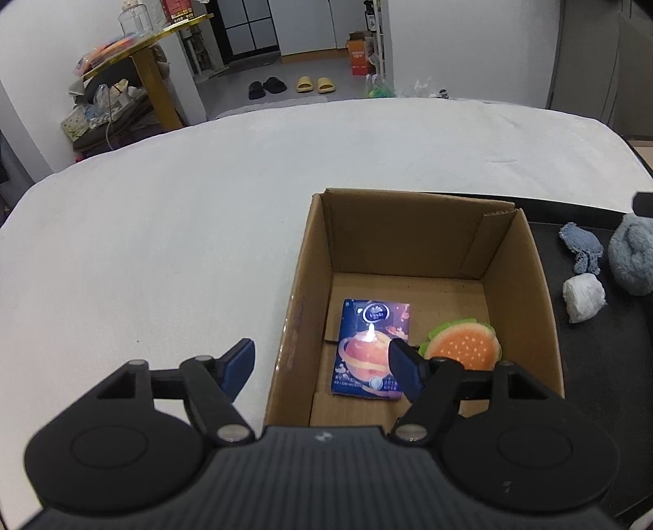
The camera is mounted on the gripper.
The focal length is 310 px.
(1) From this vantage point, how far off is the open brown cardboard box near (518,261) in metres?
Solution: 0.178
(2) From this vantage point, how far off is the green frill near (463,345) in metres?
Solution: 0.185
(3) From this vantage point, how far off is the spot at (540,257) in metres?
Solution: 0.259
